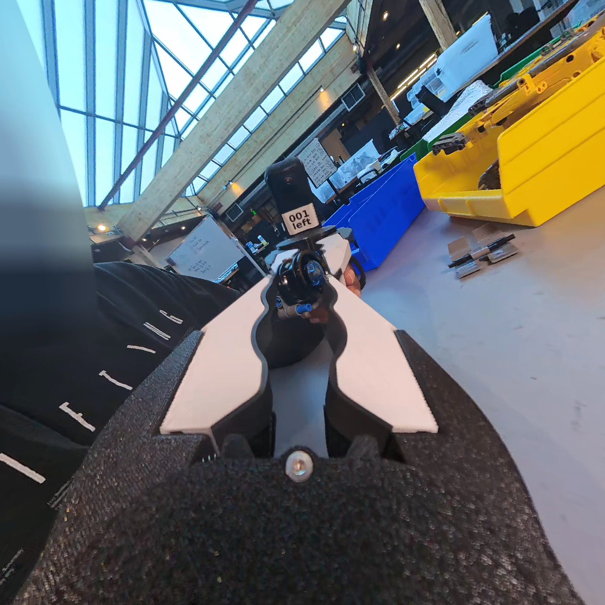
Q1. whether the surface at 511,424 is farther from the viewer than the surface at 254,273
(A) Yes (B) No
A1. (B) No

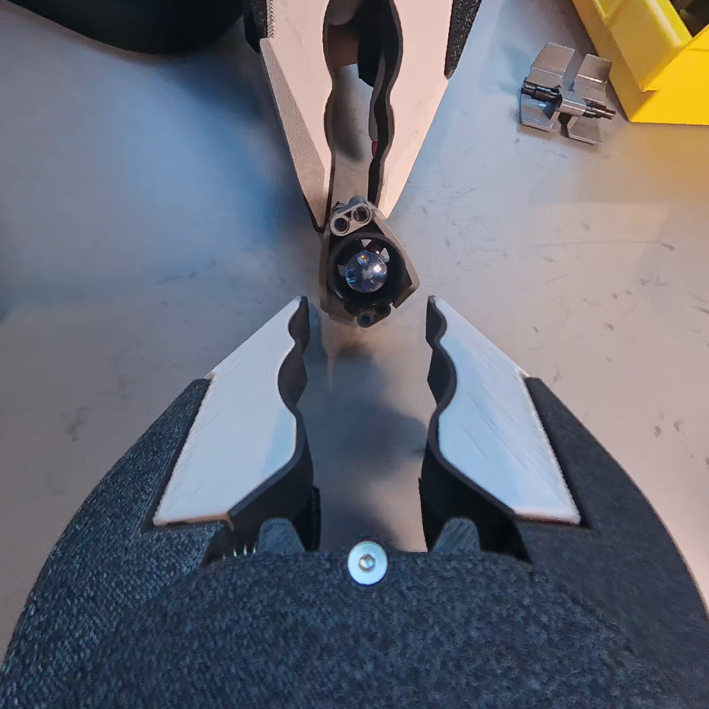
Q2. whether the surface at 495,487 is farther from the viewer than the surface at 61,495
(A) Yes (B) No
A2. (B) No

